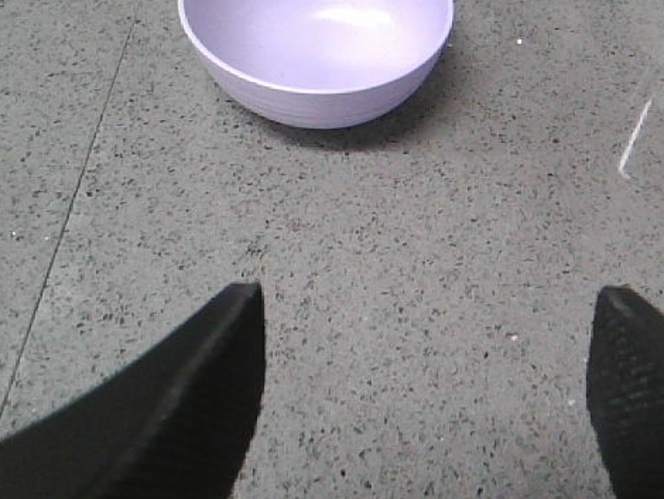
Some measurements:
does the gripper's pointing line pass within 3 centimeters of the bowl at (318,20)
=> Nope.
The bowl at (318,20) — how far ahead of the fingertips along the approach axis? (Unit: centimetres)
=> Around 30.3 centimeters.
